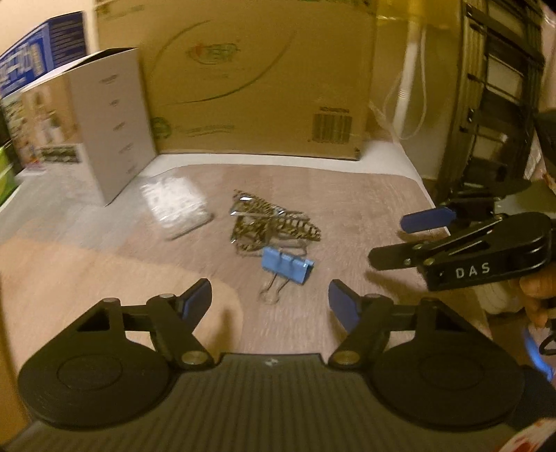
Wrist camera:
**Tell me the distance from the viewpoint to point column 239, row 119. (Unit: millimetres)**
Looks like 337 mm.

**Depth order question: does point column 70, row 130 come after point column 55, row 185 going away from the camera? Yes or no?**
no

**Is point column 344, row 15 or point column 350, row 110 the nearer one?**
Point column 344, row 15, I think.

